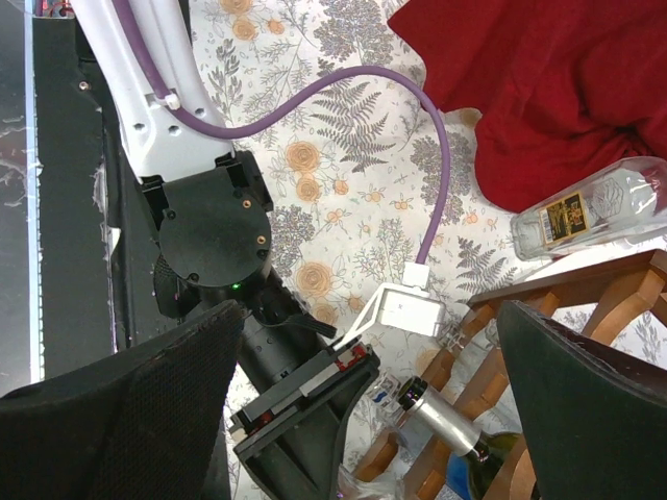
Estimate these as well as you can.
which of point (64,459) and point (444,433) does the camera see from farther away point (444,433)
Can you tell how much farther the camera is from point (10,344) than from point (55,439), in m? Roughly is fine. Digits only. 0.37
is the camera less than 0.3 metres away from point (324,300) No.
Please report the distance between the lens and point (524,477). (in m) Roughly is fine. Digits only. 0.26
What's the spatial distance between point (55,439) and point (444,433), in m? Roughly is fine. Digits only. 0.33
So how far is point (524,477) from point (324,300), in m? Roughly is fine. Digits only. 0.29
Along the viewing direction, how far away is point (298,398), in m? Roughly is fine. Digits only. 0.28
